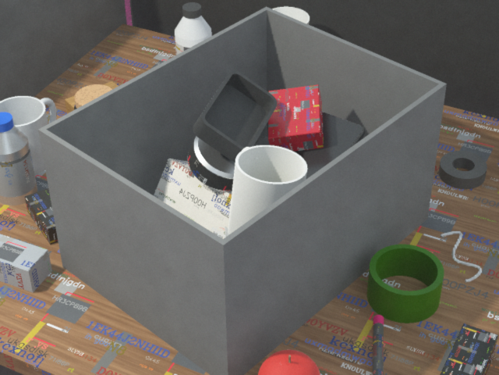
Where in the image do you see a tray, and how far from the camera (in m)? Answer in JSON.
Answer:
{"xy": [235, 116], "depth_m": 1.217}

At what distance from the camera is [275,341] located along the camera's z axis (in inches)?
44.95

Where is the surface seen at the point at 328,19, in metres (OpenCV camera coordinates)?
(0.134, -0.284, 1.625)

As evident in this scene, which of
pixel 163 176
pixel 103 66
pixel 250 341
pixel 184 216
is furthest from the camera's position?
pixel 103 66

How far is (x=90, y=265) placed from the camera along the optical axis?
1200mm

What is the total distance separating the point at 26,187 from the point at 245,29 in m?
0.380

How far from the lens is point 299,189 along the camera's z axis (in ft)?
3.388

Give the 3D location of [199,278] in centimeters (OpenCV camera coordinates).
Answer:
(-5.4, 9.7, 102.9)

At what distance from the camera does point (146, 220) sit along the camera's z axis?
1.049 m

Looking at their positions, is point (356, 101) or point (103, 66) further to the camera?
point (103, 66)

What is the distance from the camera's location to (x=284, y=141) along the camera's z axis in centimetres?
123.1

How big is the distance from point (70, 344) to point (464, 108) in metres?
0.793

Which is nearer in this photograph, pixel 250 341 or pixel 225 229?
pixel 250 341

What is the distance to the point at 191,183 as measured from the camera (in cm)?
124.5

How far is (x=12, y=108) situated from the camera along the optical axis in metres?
1.423

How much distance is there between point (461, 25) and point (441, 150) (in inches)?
8.43

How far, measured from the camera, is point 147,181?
130.9cm

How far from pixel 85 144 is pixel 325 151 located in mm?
304
